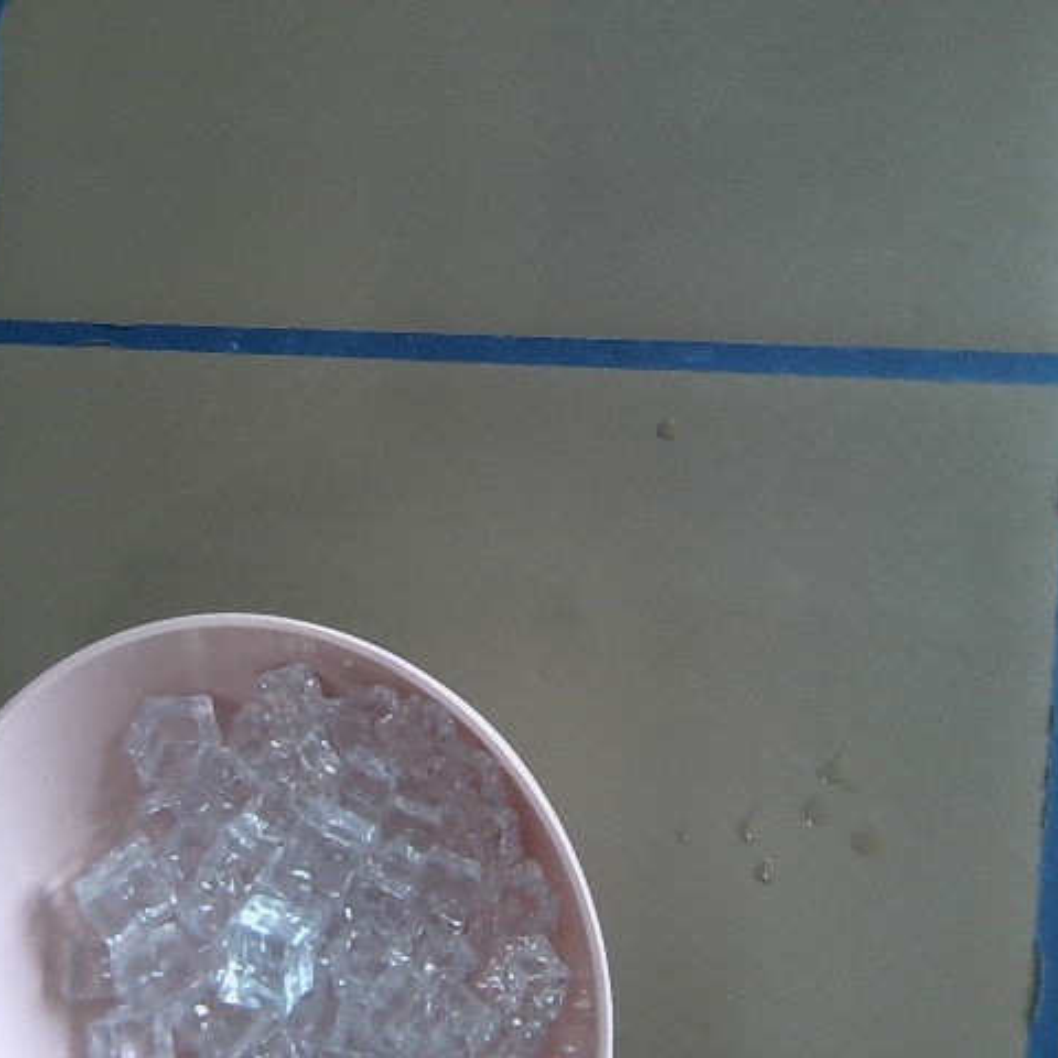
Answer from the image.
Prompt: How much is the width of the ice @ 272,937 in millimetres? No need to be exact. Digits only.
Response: 26

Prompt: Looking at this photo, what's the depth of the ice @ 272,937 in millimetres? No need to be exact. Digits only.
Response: 299

